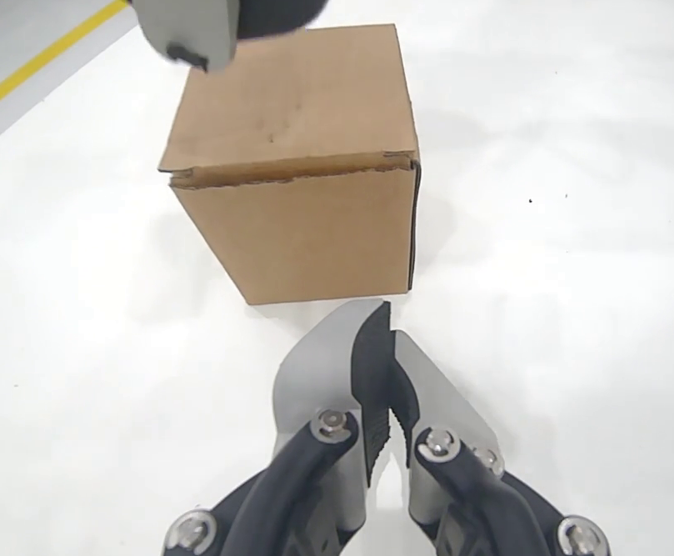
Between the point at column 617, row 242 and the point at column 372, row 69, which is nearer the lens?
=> That's the point at column 372, row 69.
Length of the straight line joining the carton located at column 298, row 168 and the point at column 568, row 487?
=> Around 15.7 cm, point to point.
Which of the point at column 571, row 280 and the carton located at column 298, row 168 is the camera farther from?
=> The point at column 571, row 280, it's more distant.
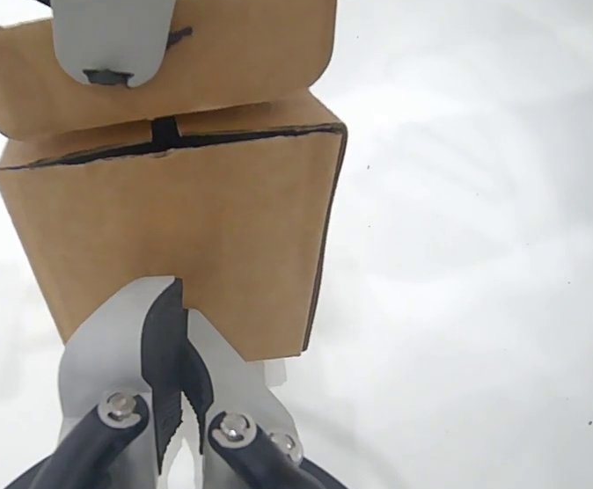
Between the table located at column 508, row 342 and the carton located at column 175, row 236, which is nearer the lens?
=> That's the carton.
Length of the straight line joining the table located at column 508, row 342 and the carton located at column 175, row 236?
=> Around 16.2 cm, point to point.
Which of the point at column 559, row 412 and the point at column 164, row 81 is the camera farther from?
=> The point at column 559, row 412, it's more distant.
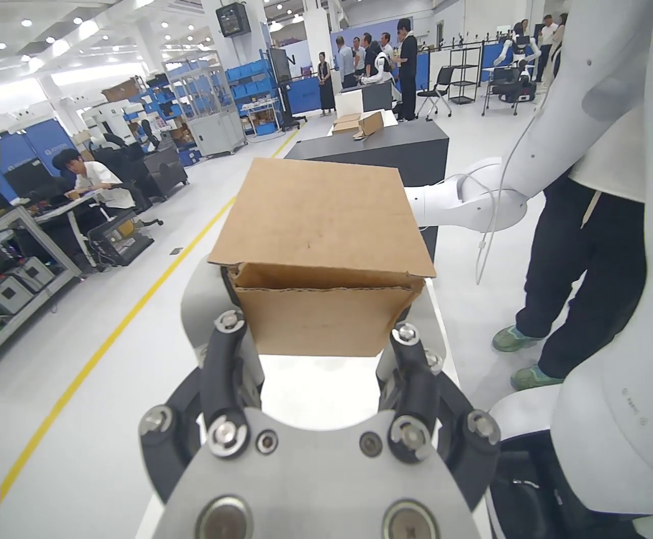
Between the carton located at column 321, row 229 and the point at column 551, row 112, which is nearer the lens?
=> That's the carton located at column 321, row 229.
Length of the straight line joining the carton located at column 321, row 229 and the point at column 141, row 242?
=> Around 345.0 cm, point to point.
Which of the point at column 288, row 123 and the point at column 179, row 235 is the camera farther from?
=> The point at column 288, row 123, it's more distant.
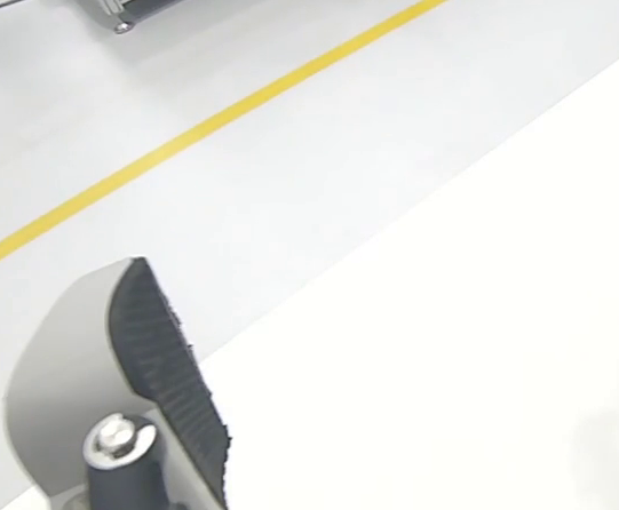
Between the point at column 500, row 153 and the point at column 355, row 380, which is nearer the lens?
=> That's the point at column 355, row 380.
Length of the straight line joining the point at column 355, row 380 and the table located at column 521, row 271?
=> Around 16.5 cm, point to point.
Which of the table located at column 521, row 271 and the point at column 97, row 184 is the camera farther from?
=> The point at column 97, row 184, it's more distant.
